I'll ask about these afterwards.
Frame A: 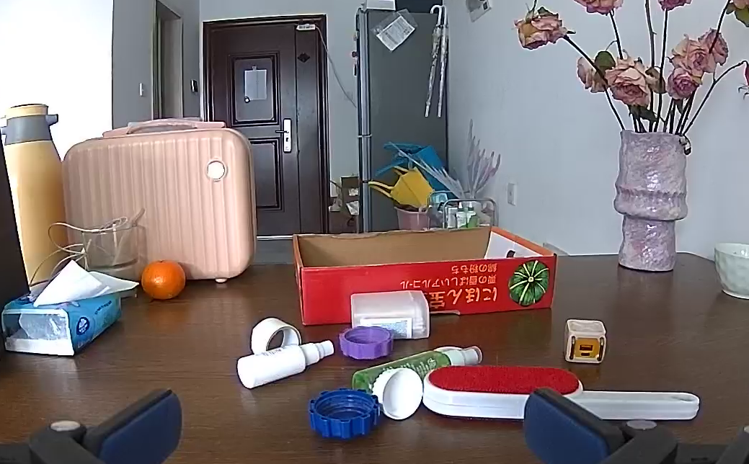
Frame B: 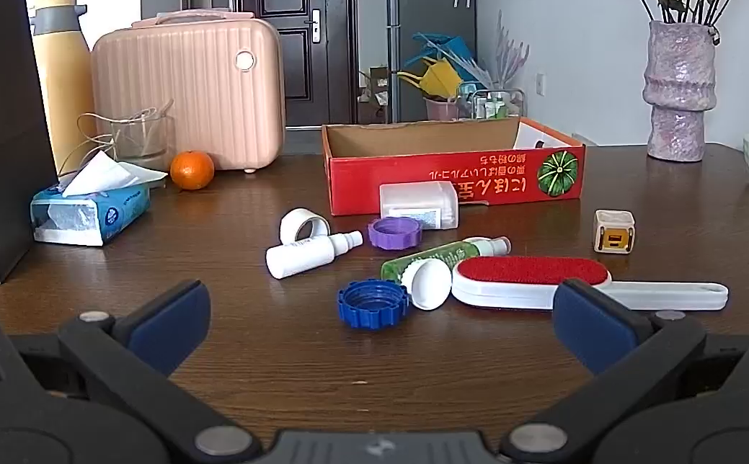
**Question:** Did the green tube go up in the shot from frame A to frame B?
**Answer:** yes

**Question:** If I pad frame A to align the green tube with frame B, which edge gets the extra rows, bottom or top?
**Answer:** bottom

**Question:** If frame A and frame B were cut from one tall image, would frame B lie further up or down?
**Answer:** down

